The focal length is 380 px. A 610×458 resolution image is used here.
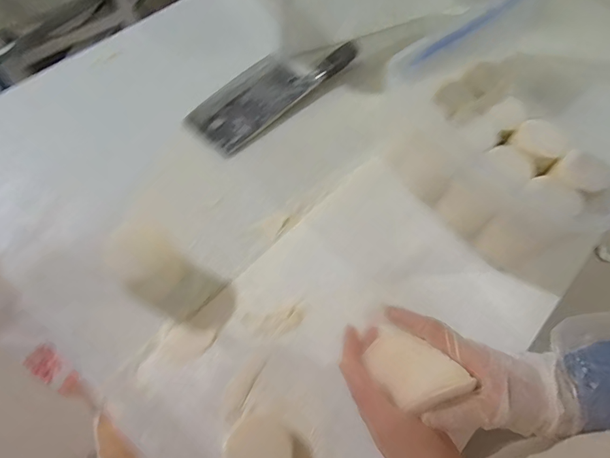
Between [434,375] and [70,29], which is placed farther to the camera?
[70,29]

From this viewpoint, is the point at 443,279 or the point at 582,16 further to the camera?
the point at 582,16

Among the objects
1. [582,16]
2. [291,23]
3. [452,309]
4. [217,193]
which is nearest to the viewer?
[452,309]

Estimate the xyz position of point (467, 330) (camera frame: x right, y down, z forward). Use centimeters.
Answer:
(19.4, 12.1, 44.7)

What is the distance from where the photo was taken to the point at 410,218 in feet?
1.665

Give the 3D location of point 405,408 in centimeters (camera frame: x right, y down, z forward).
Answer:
(7.4, 13.2, 27.7)

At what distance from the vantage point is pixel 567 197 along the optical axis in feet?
1.559

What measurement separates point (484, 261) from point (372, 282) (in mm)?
154

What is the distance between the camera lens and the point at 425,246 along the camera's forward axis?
0.496m

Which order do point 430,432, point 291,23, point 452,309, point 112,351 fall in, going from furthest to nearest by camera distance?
point 291,23, point 452,309, point 112,351, point 430,432

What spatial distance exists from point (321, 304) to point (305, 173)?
196 millimetres

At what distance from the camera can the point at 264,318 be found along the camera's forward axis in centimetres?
44.1

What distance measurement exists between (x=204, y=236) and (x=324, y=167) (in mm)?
196

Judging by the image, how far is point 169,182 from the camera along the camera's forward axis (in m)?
0.530

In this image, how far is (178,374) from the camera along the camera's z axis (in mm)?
412

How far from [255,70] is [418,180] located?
0.327 m

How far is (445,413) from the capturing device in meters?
0.271

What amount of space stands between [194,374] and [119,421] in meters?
0.086

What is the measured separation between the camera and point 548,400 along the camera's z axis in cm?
26.8

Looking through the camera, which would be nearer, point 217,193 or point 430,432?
point 430,432

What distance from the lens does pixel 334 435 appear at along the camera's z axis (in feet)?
1.276

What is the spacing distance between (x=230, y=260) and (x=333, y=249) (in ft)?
0.431

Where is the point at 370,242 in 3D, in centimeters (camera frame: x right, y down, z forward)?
(8.6, 1.8, 49.5)
